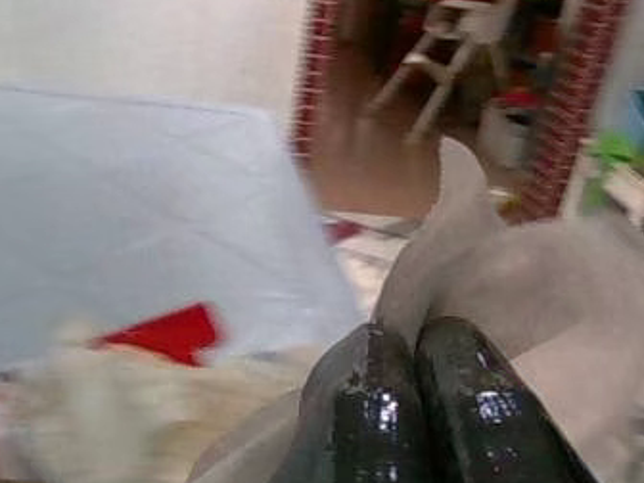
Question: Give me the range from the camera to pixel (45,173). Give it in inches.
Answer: 22 inches

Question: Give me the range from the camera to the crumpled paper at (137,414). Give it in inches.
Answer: 10 inches

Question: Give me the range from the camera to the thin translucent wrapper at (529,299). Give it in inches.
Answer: 4 inches

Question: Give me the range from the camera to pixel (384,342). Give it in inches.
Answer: 4 inches

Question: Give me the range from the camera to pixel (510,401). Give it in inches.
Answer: 3 inches

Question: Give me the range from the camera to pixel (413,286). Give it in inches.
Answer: 4 inches

